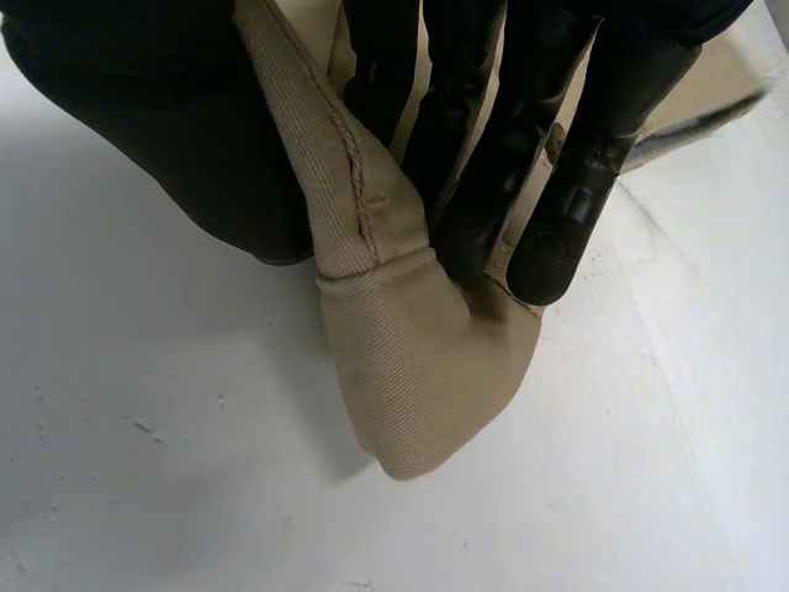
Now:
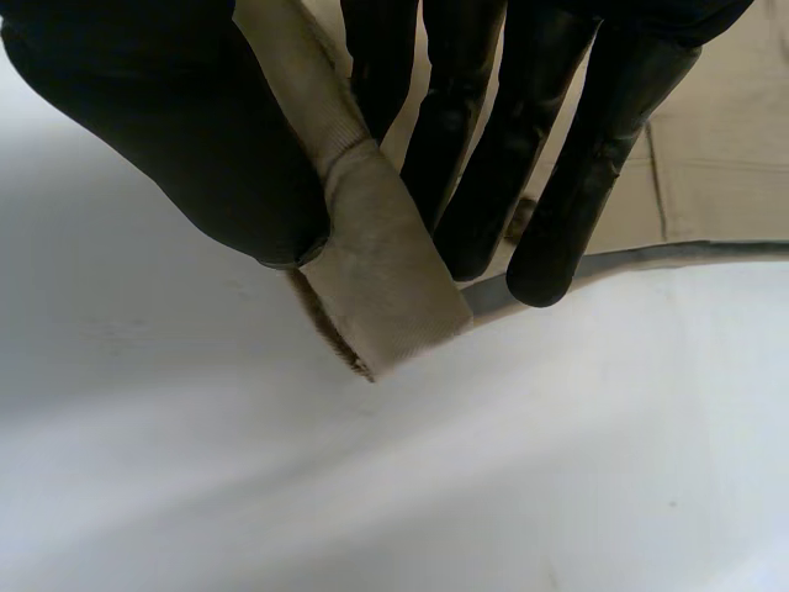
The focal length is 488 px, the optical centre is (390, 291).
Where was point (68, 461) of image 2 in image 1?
out of view
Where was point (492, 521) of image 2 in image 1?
out of view
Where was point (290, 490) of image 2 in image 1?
out of view
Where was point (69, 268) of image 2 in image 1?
out of view
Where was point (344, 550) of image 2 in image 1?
out of view
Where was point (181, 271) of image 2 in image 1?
[63, 418]
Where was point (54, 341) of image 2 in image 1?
out of view
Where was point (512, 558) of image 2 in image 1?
out of view
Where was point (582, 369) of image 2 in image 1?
[594, 458]
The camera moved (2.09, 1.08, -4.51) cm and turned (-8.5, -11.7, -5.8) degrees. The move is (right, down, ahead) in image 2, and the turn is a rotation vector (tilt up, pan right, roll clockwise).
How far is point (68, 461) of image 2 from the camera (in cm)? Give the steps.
Match in image 1: out of view, so can't triangulate
Depth ≈ 14.3 cm
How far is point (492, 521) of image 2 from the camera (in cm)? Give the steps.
Match in image 1: out of view, so can't triangulate
Depth ≈ 18.9 cm
